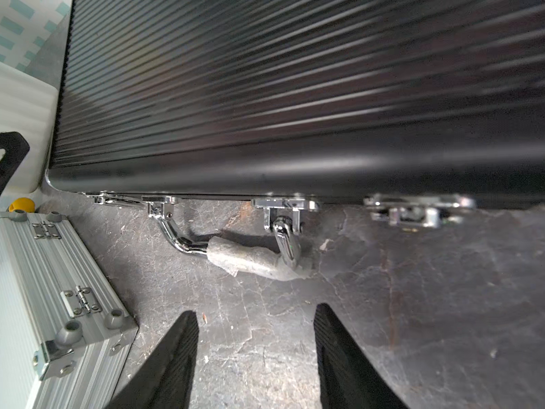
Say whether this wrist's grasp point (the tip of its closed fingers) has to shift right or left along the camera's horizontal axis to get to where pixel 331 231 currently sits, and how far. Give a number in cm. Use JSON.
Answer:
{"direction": "right", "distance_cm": 3.9}

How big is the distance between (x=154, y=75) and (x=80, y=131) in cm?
7.9

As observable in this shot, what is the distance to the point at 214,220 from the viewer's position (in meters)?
0.17

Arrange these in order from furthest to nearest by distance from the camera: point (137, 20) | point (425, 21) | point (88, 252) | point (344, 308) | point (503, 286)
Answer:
point (88, 252)
point (137, 20)
point (344, 308)
point (503, 286)
point (425, 21)

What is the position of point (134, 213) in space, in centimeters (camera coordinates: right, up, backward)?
(-13.6, -0.8, -21.4)

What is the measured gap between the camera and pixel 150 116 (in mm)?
125

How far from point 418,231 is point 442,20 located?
75 mm

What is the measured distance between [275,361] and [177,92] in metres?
0.15

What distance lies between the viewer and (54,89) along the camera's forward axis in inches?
12.62

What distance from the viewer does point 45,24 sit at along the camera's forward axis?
41.4cm

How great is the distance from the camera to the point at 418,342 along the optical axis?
0.352 ft

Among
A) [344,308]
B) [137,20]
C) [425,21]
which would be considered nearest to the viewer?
[425,21]

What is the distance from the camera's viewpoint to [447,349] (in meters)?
0.10

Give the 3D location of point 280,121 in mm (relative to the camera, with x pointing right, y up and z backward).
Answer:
(3, 29, -87)

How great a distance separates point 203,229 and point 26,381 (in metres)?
0.16

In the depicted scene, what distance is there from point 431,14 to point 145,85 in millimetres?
141

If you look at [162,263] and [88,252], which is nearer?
[162,263]

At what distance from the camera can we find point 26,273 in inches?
7.12

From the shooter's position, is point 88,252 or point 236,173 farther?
point 88,252

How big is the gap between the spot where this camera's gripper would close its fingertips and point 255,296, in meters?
0.05

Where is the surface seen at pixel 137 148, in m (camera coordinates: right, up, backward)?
(-0.078, 0.030, -0.125)

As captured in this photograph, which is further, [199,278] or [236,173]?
[199,278]

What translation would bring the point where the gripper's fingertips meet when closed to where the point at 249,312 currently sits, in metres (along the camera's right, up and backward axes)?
(-0.008, -0.015, -0.050)

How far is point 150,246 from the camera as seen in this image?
0.647 feet

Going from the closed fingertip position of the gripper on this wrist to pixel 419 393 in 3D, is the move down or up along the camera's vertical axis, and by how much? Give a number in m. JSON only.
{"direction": "down", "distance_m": 0.027}

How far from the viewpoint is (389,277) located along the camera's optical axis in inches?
4.49

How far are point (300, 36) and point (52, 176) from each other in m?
0.20
